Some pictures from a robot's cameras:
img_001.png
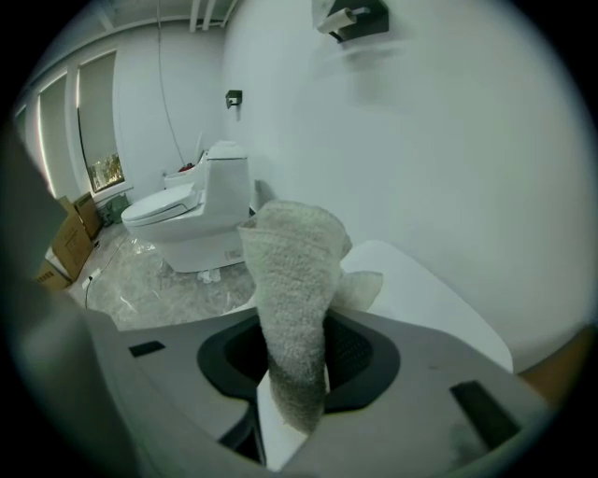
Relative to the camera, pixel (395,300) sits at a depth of 0.166 metres.
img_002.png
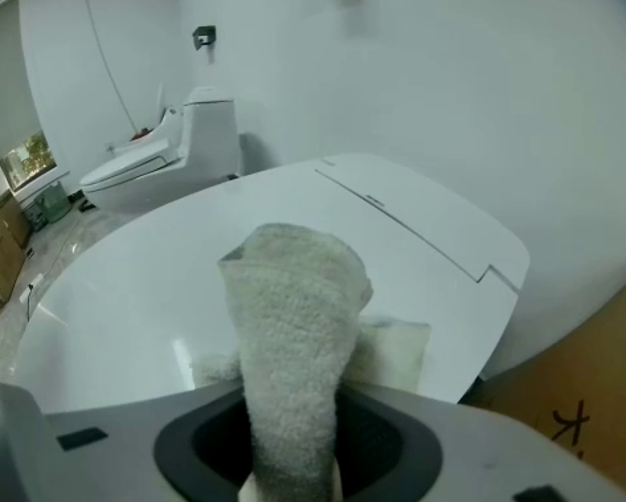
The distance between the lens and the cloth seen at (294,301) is 0.078 metres.
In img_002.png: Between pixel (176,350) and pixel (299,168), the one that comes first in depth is pixel (176,350).
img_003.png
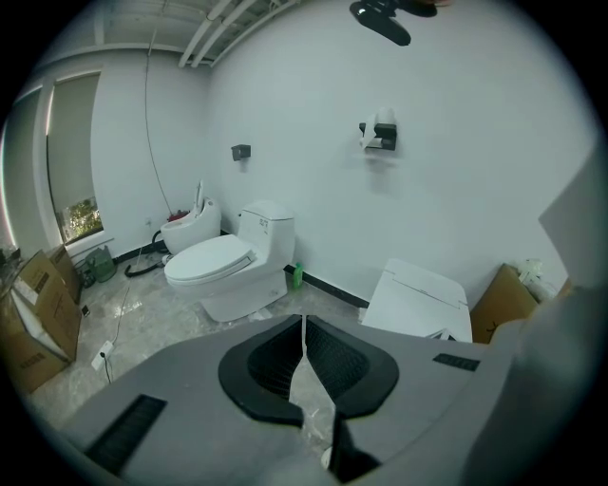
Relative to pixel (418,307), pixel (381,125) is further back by 0.115 metres.
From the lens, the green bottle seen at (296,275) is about 1.126 metres away.
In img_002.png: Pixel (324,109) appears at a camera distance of 0.607 metres.
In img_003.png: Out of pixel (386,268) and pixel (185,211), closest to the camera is pixel (386,268).
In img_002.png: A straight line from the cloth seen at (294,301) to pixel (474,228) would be 0.312 metres long.
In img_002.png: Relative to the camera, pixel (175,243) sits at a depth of 0.207 metres.
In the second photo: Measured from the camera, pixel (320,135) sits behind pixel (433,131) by 0.264 metres.
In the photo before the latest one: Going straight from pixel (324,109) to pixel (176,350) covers 0.748 metres.
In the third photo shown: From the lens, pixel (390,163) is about 0.615 metres away.
